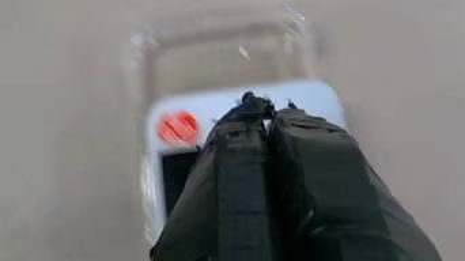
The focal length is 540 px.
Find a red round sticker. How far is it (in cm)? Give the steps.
Location: (180, 127)
Edges: (158, 126), (199, 129)
Span in pixels = √((199 - 158)² + (129 - 126)²) = 41 px
Physical span ≈ 1.2 cm
Depth = focal length · physical span / span in pixels = 540 · 1.2 / 41 = 15.8 cm
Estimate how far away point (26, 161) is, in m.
0.162
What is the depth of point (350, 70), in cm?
16.1
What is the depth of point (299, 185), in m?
0.066
